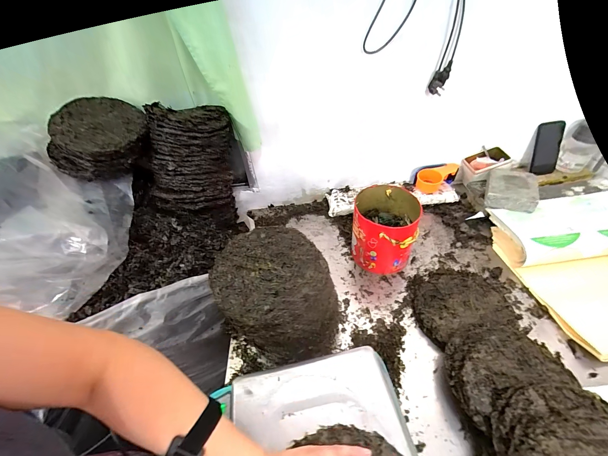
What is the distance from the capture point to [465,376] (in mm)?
478

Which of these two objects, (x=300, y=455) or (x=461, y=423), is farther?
(x=461, y=423)

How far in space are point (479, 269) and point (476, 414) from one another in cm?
38.9

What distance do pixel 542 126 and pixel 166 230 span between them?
1.20m

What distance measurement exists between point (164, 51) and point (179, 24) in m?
0.08

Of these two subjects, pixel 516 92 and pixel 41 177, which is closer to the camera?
pixel 41 177

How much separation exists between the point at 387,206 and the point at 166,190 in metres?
0.60

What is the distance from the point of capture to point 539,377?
47.1cm

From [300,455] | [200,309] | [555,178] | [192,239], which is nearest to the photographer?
[300,455]

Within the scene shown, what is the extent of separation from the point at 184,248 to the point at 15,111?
1.906 feet

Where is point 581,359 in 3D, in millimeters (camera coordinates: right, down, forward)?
(569, 269, 547)

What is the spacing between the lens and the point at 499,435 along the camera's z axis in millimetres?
419

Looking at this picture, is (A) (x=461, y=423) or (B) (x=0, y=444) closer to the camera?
(B) (x=0, y=444)

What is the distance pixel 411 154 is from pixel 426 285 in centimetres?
45.8

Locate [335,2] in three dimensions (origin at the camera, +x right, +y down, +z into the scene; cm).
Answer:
(5.3, -37.7, 44.8)

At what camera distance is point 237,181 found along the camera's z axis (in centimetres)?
94.8

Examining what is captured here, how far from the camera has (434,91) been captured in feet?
2.43

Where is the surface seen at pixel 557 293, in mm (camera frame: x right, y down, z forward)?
(615, 159, 647)

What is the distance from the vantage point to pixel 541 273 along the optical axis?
0.68m

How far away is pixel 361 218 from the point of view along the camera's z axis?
66.6cm

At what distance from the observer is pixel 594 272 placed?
0.65 metres

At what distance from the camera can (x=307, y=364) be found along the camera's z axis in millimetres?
432

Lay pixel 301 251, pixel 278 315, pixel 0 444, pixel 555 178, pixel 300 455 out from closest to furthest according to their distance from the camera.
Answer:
pixel 0 444 → pixel 300 455 → pixel 278 315 → pixel 301 251 → pixel 555 178
